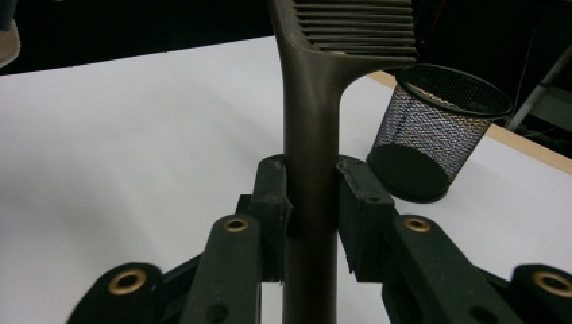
the dark brown slotted spatula at column 317, row 135 z distance from camera (cm) = 8.2
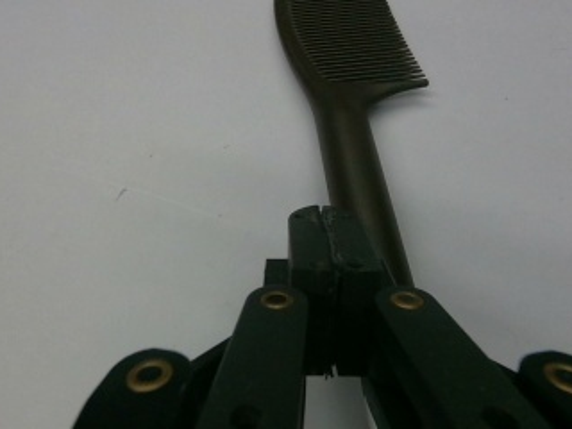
the comb at column 351, row 108 z distance from camera (cm) = 13.1
